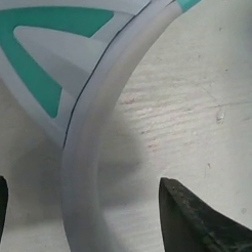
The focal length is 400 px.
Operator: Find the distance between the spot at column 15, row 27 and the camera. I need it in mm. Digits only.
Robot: 116
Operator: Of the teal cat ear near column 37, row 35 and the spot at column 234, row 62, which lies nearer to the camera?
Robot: teal cat ear near column 37, row 35
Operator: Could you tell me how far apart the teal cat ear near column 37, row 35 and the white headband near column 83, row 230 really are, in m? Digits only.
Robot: 0.067
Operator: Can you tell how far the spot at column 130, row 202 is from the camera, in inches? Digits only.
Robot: 6.8
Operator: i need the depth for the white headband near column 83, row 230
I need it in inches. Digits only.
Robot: 5.4
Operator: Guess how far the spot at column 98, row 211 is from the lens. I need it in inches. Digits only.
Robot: 5.5
